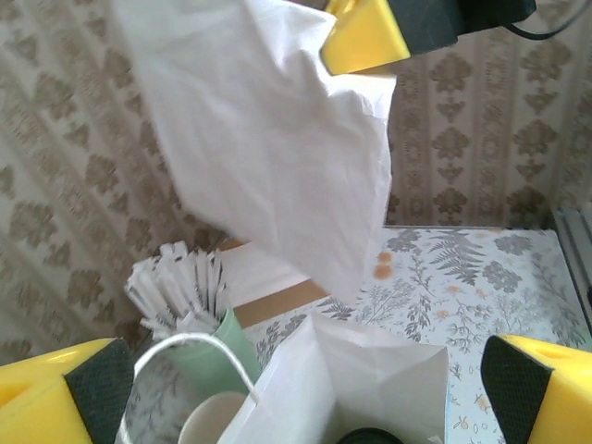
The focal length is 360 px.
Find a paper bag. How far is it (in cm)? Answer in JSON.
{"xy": [338, 378], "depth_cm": 34.6}
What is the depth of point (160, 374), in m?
0.615
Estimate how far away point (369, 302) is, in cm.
63.6
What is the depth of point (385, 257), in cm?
71.8
